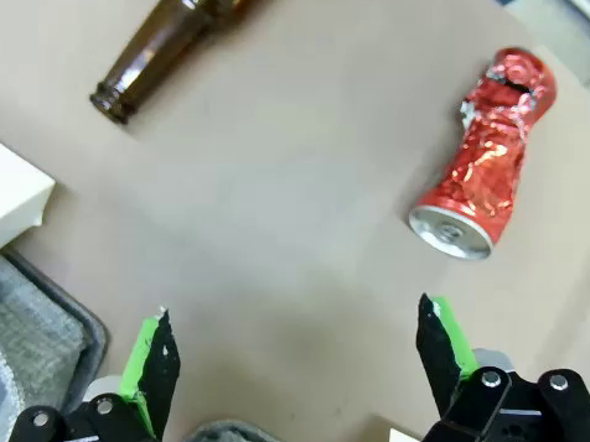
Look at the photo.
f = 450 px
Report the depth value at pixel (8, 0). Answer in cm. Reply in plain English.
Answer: In this image, the depth of pixel (8, 0) is roughly 23.2 cm.
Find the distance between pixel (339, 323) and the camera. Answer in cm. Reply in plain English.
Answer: The estimated depth of pixel (339, 323) from the camera is 22.9 cm.
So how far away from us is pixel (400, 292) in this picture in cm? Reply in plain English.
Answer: Pixel (400, 292) lies at roughly 23.5 cm from the camera.
